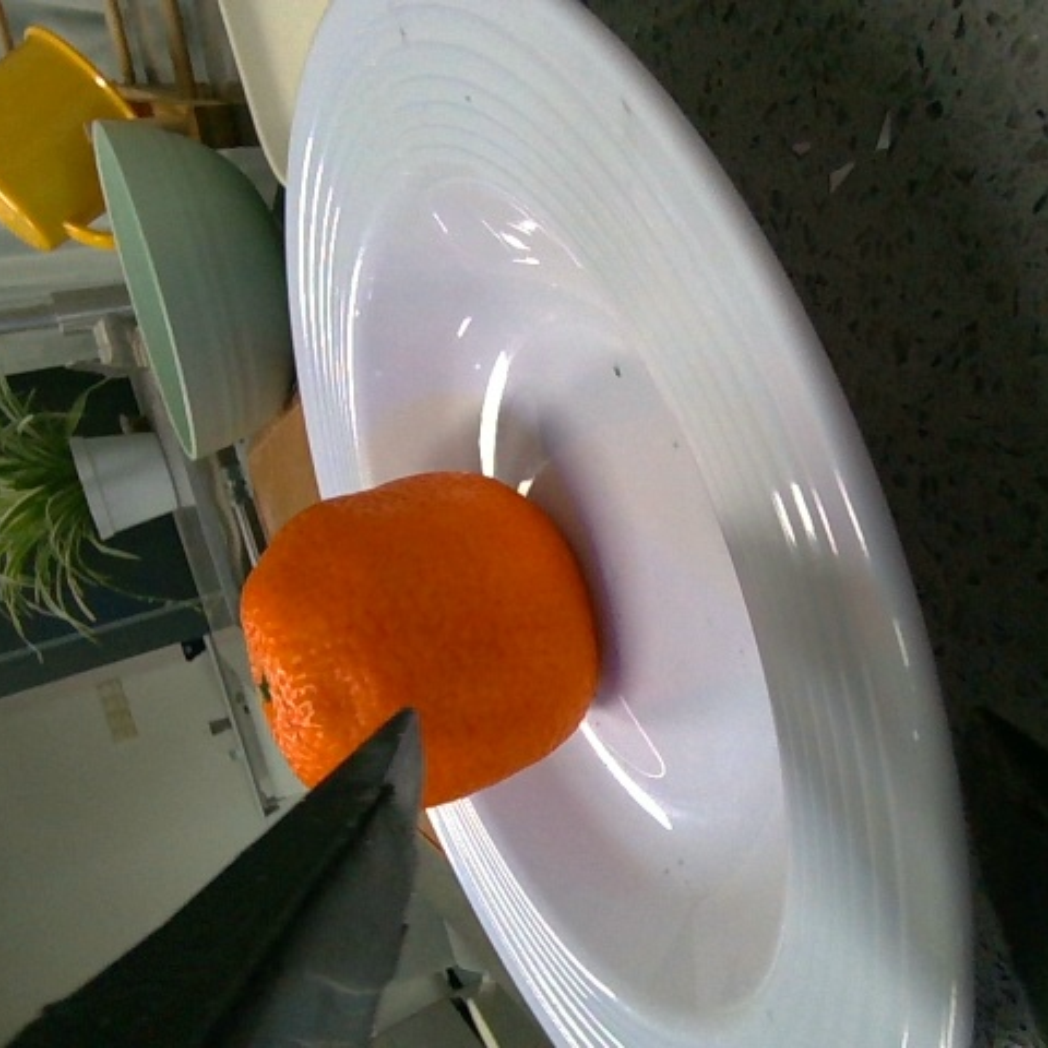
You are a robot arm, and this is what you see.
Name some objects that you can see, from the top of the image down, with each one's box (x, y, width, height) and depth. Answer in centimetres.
1. white plate: [288, 0, 686, 1048], 15.0 cm
2. light green bowl: [94, 122, 199, 336], 29.9 cm
3. white plant pot: [70, 432, 107, 107], 140.3 cm

